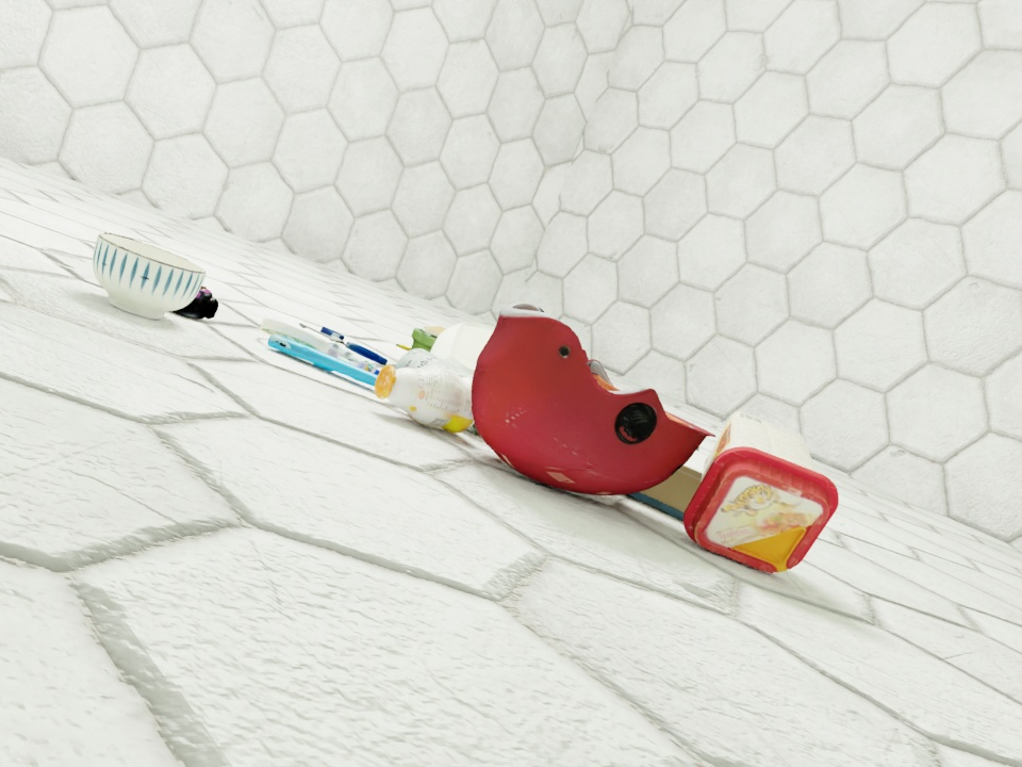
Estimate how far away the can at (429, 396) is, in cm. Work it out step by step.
Edges: (386, 367), (471, 407)
True size ≈ 10.7 cm
Size in the image = √((471 - 386)² + (407 - 367)²) = 94 px
Focal length ≈ 980 px
Distance from the camera = focal length × true size / size in the image = 980 × 10.7 / 94 = 111.6 cm
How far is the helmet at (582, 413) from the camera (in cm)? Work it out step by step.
Edges: (485, 342), (668, 478)
True size ≈ 21.9 cm
Size in the image = √((668 - 485)² + (478 - 342)²) = 228 px
Distance from the camera = focal length × true size / size in the image = 980 × 21.9 / 228 = 94.1 cm
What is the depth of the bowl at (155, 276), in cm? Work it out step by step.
Edges: (92, 258), (198, 294)
True size ≈ 11.8 cm
Size in the image = √((198 - 92)² + (294 - 258)²) = 112 px
Distance from the camera = focal length × true size / size in the image = 980 × 11.8 / 112 = 103.2 cm
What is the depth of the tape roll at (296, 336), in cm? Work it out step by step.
Edges: (262, 322), (330, 345)
True size ≈ 8.6 cm
Size in the image = √((330 - 262)² + (345 - 322)²) = 72 px
Distance from the camera = focal length × true size / size in the image = 980 × 8.6 / 72 = 117.1 cm
